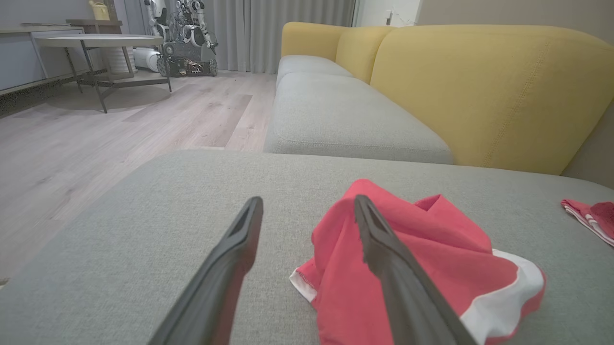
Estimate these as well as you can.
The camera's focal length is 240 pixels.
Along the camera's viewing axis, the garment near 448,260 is 0.173 meters out.
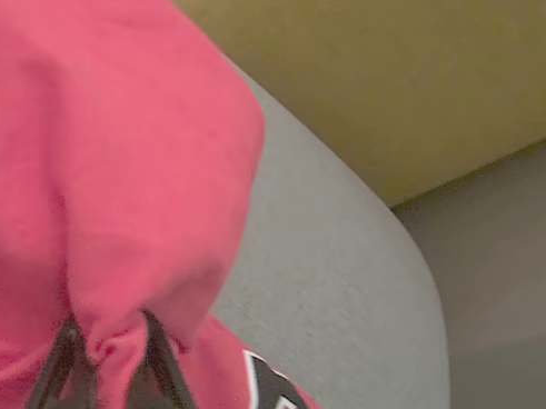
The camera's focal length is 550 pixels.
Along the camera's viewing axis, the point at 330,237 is 0.406 meters out.
